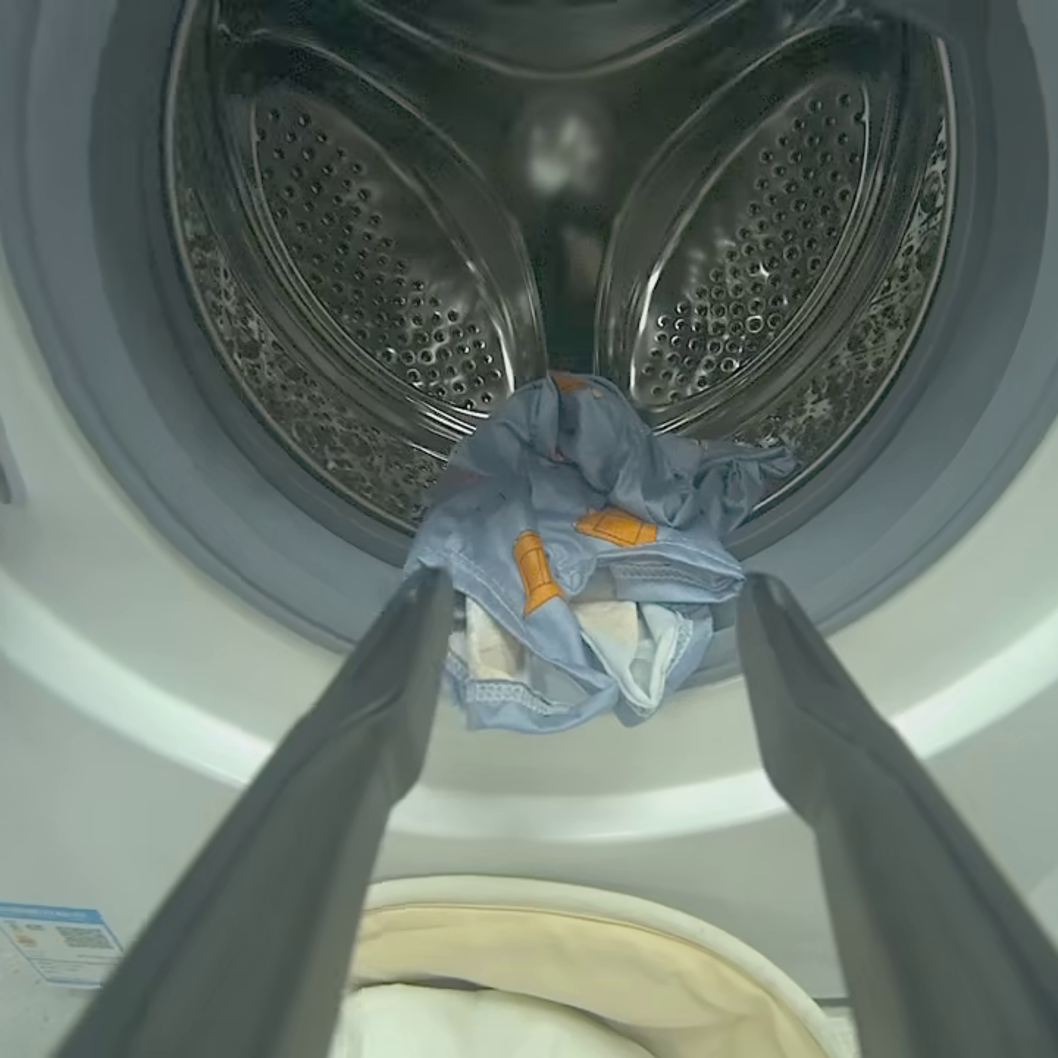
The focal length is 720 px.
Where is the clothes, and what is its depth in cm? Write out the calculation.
Pixel: (575, 542)
Opposite edges: (425, 498), (717, 626)
Apparent size = √((717 - 425)² + (626 - 498)²) = 319 px
Physical size ≈ 15.6 cm
Depth = focal length · physical size / apparent size = 720 · 15.6 / 319 = 35.2 cm
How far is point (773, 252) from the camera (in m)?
0.576
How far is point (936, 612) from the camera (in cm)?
31.2
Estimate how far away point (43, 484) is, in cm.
24.8
